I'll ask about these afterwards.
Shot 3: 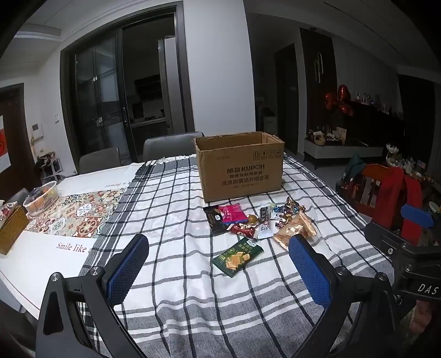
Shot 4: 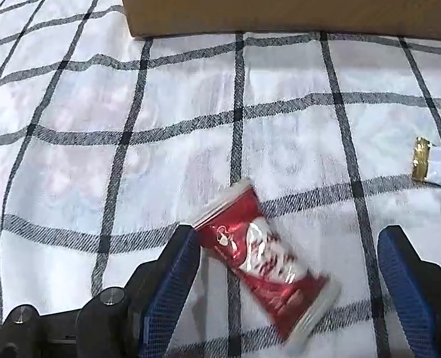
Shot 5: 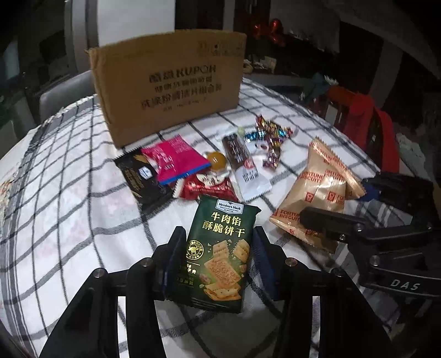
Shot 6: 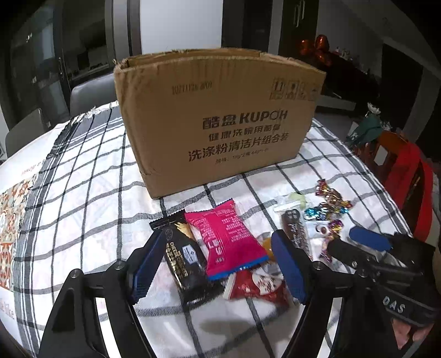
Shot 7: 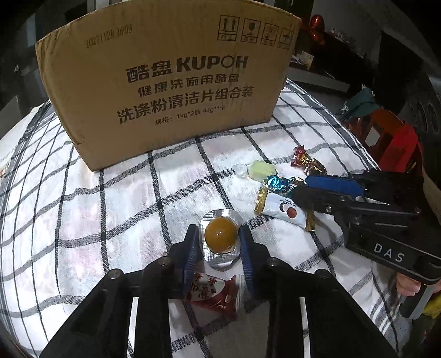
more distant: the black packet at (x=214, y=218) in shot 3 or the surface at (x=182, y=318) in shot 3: The black packet at (x=214, y=218) in shot 3.
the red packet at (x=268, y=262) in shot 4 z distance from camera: 12 cm.
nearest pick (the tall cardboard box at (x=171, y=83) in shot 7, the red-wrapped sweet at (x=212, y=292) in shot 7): The red-wrapped sweet.
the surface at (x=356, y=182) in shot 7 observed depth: 11 cm.
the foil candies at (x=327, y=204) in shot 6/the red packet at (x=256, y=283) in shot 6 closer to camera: The red packet.
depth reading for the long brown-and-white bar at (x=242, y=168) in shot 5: 18 cm.
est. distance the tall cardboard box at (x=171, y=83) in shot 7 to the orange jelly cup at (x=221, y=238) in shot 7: 13 cm.
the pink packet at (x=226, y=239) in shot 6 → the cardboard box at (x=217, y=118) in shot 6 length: 11 cm.
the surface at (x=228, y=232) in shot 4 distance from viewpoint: 12 cm.
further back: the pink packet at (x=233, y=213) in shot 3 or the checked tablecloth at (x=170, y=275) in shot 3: The pink packet.
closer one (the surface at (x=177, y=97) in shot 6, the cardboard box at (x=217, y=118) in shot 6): The surface at (x=177, y=97) in shot 6.
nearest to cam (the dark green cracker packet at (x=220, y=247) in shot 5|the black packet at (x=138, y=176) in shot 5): The dark green cracker packet.
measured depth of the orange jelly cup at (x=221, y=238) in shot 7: 11 cm.
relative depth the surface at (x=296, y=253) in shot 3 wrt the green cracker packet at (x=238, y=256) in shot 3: -19 cm.
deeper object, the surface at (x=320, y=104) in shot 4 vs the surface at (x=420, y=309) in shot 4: The surface at (x=320, y=104) in shot 4.
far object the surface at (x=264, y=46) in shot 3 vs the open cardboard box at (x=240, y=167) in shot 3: The surface at (x=264, y=46) in shot 3.
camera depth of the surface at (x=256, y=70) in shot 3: 312 cm.
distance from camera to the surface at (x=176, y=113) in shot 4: 17 cm.
